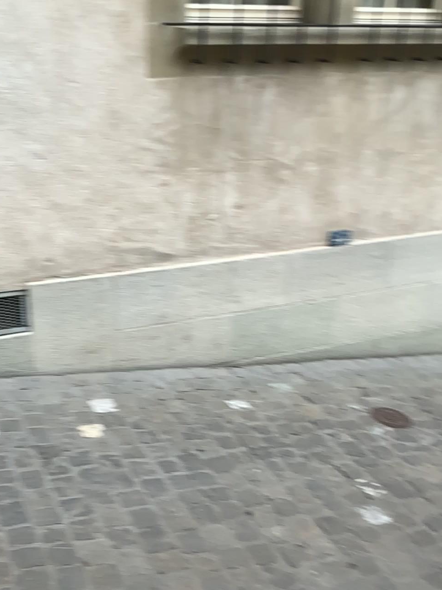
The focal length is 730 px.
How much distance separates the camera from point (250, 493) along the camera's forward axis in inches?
103

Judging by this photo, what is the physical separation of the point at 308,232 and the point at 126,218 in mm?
875

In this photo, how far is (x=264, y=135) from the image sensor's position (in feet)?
10.7

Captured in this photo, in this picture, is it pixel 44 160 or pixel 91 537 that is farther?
pixel 44 160

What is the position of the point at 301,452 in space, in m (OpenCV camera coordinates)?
(0.33, 0.64, 2.95)

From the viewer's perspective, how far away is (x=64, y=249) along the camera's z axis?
3.02 meters

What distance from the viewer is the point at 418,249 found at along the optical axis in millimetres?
3787

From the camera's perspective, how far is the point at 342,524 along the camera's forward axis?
100 inches

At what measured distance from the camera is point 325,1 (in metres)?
3.39

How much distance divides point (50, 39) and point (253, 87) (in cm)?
92

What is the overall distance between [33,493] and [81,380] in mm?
859

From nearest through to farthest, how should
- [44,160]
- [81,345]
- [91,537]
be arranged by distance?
[91,537], [44,160], [81,345]

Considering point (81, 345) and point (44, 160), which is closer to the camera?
point (44, 160)

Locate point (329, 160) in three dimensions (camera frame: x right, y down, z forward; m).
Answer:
(0.49, -0.61, 3.39)

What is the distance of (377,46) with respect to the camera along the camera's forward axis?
3238 mm

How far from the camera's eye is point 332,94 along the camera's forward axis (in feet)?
11.0

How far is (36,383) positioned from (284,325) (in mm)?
1256

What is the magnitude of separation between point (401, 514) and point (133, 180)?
66.3 inches

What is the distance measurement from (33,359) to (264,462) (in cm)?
110

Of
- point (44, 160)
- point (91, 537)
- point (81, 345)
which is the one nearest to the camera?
point (91, 537)

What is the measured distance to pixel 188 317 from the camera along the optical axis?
3.41 m

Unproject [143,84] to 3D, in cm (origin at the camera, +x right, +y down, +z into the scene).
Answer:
(-31, -85, 295)
